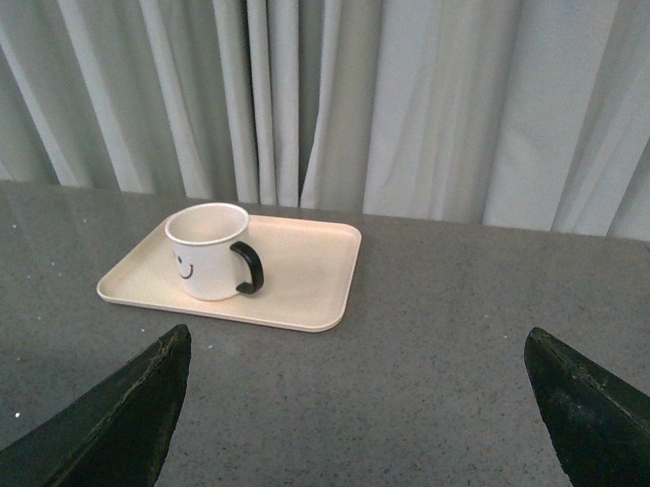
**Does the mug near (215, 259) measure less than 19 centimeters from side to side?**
Yes.

